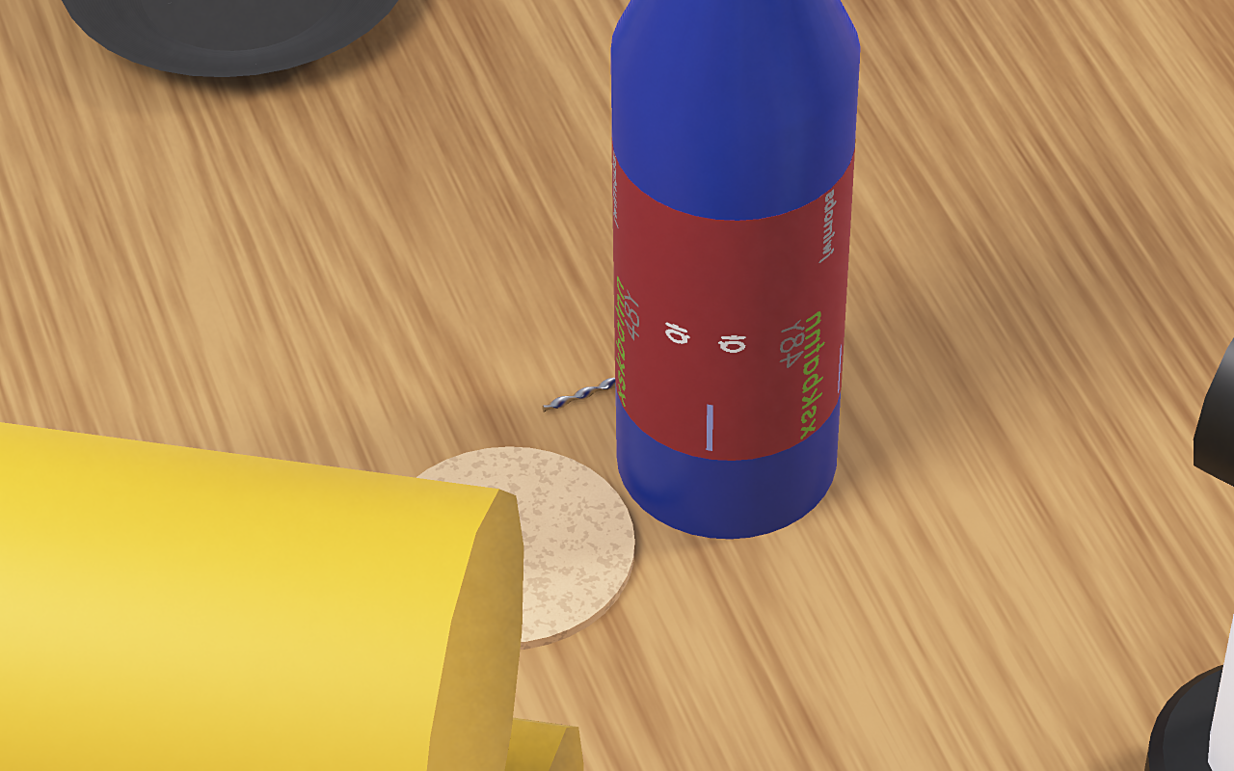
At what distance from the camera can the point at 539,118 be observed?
1282 millimetres

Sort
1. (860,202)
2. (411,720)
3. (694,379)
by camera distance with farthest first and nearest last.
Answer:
1. (860,202)
2. (694,379)
3. (411,720)

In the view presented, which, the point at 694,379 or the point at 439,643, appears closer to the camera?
the point at 439,643

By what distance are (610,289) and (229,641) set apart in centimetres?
54.8

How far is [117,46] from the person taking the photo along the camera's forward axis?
1285 mm

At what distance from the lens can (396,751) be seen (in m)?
0.676

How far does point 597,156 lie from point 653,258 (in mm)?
218

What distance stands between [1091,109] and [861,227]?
0.110m

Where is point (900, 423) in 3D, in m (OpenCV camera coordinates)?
(0.099, 0.013, 1.174)

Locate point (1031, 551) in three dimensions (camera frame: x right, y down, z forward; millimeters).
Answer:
(139, 56, 1134)

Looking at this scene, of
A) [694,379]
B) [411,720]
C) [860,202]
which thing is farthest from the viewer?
[860,202]

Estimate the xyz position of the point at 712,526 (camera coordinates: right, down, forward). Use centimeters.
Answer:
(3.2, 4.7, 113.5)

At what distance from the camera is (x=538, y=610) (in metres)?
1.114

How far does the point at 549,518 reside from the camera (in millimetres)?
1141

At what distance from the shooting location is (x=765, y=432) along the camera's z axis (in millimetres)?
1102

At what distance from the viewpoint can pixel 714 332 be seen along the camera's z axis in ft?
3.497

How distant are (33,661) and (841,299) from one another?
452mm

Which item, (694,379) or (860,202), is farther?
(860,202)

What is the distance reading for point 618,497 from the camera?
1.147 metres

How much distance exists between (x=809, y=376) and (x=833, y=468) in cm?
6.7

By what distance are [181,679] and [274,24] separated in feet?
2.177

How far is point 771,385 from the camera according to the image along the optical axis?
3.564 feet
